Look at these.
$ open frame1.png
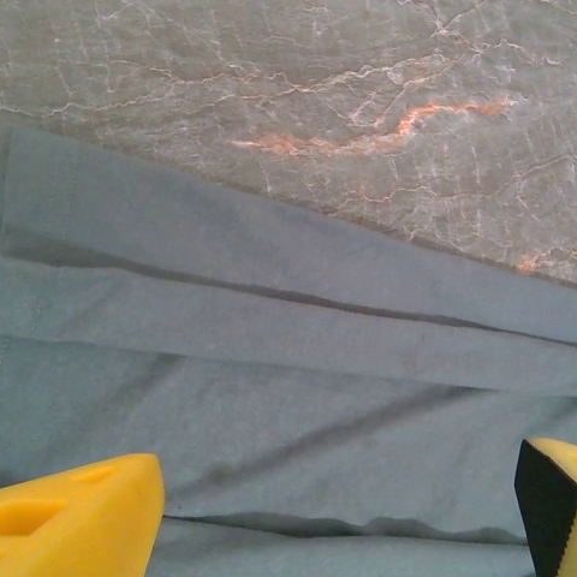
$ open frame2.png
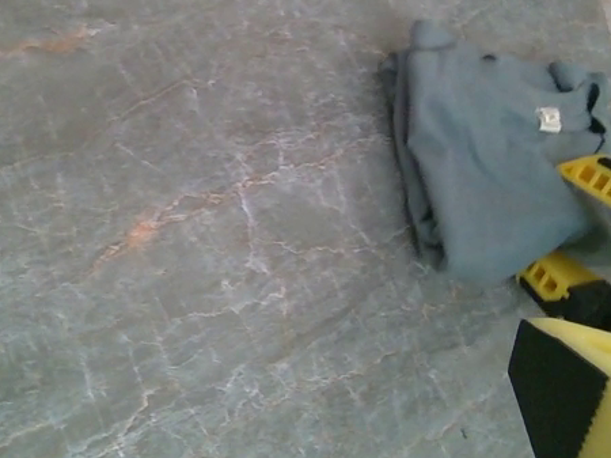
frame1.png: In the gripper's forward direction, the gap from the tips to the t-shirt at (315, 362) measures 12.7 centimeters.
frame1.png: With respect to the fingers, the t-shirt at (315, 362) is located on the left.
